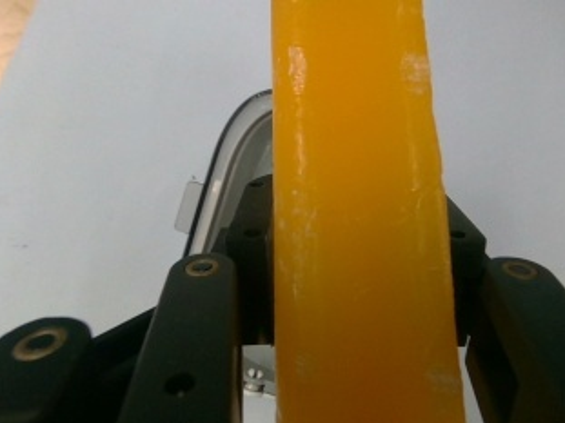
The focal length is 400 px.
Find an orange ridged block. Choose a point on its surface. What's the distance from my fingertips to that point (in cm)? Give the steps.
Where the fingertips would meet: pixel (330, 201), depth ≈ 10.8 cm
Orange ridged block: pixel (369, 382), depth ≈ 6.9 cm
Ahead = object depth - fingertip depth = 6.9 - 10.8 = -3.9 cm
Right of the fingertips ≈ 0.5 cm
Down from the fingertips ≈ 3.3 cm
Distance = sqrt(ahead^2 + right^2 + down^2) = sqrt((-3.9)^2 + 0.5^2 + 3.3^2) = 5.1 cm
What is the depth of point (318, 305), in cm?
7.1
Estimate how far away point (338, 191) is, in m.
0.074
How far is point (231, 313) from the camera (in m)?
0.065
